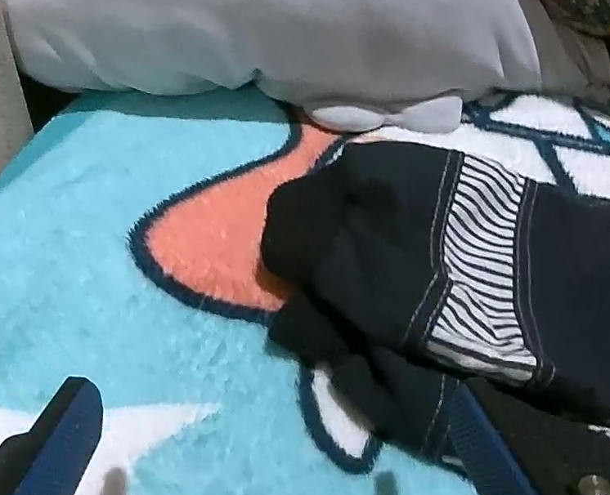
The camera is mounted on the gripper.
Compare the depth of pixel 431,399 and pixel 433,262. Which is farther?
pixel 433,262
Which is closest to the camera between pixel 282,414 and pixel 293,74?
pixel 282,414
i need the depth for pixel 185,380
Use mm. Digits only.
187
